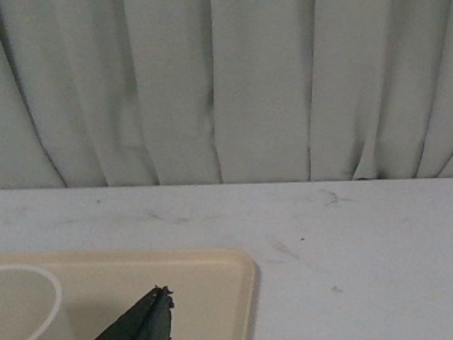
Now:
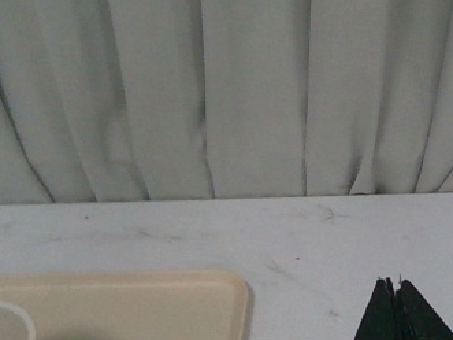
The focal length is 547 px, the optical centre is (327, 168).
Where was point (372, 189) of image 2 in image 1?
[375, 175]
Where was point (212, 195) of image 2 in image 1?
[220, 180]
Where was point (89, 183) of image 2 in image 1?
[101, 168]
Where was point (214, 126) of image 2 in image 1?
[222, 112]
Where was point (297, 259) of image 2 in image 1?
[302, 240]
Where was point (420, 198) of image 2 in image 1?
[421, 182]
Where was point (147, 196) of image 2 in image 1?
[156, 181]
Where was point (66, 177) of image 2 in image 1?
[79, 162]
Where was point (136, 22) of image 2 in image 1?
[148, 10]
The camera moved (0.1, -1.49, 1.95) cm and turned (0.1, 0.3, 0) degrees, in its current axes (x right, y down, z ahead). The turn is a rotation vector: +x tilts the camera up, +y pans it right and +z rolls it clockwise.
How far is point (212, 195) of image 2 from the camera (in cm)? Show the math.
Same point in image 1: (220, 180)
Lens distortion: small
With the camera's turn undone = (220, 180) rotated by (-0.1, -0.3, 0) degrees = (217, 181)
Shift in y = 181 − 195 = -14 px
Pixels from centre = 181 − 168 = 13 px
Depth = (focal length × move down − pixels from centre × move ahead) ÷ shift = (547 × (-1.49) − 13 × 1.95) ÷ (-14) = (-815.03 − 25.35) ÷ (-14) = -840.38 ÷ (-14) = 60.0 cm
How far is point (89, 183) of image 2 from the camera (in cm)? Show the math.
Same point in image 1: (101, 168)
Lens distortion: small
With the camera's turn undone = (101, 168) rotated by (-0.1, -0.3, 0) degrees = (98, 169)
Shift in y = 169 − 183 = -14 px
Pixels from centre = 169 − 168 = 1 px
Depth = (focal length × move down − pixels from centre × move ahead) ÷ shift = (547 × (-1.49) − 1 × 1.95) ÷ (-14) = (-815.03 − 1.95) ÷ (-14) = -816.98 ÷ (-14) = 58.4 cm
